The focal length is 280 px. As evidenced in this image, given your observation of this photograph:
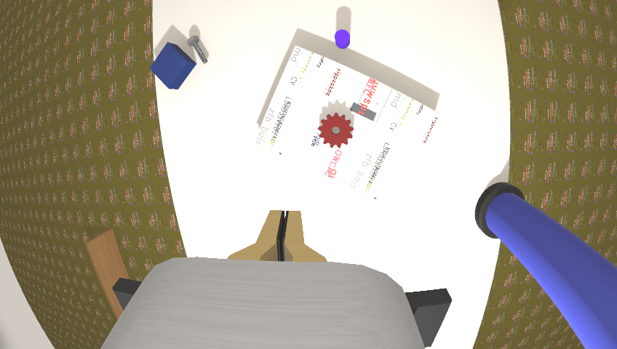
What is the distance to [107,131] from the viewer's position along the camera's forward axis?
4.704 ft

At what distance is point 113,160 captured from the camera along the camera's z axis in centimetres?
147.3

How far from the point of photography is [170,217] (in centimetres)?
149.7

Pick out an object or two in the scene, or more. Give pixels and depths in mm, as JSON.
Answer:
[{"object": "block", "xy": [172, 66], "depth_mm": 372}, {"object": "book", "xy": [370, 113], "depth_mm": 356}, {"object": "bolt", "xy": [196, 47], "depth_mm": 375}, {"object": "gear", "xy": [332, 136], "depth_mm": 355}, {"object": "cap", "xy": [342, 38], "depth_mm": 330}]

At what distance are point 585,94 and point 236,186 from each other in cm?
181.4

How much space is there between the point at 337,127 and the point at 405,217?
0.560 feet

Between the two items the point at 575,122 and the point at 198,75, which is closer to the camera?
the point at 198,75

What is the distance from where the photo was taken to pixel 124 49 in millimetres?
1296

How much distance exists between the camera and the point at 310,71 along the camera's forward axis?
1.160 feet

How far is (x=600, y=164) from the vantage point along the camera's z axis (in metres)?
1.064

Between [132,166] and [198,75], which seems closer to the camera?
[198,75]

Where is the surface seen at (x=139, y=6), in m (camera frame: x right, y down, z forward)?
(-0.969, -0.965, 1.223)

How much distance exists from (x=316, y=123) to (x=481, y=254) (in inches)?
13.67

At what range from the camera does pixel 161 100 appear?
415 mm

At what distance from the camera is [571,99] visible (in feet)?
3.373

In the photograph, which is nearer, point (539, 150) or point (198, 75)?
point (198, 75)

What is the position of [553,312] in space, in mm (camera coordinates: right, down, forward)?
(1757, 989, 1323)

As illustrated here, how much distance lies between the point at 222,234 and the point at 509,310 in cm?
187.3
